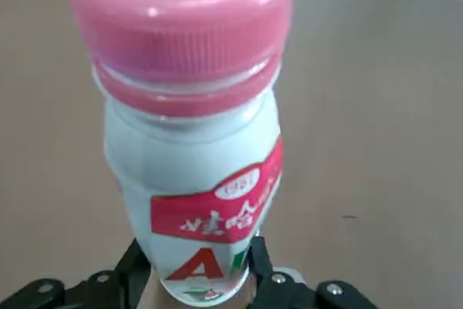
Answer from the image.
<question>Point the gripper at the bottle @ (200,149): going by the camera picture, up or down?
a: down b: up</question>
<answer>b: up</answer>
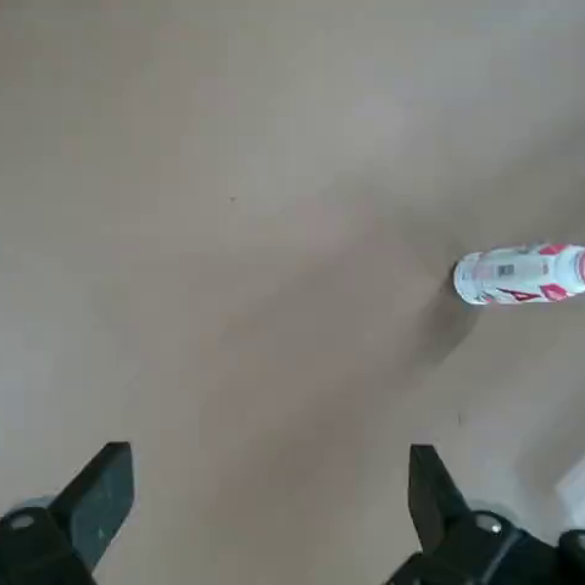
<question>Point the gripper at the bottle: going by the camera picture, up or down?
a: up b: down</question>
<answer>a: up</answer>
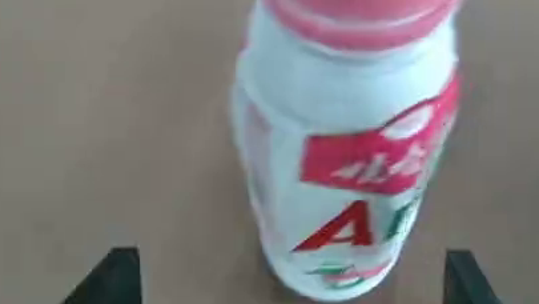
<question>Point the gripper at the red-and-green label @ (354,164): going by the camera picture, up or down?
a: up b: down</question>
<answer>a: up</answer>
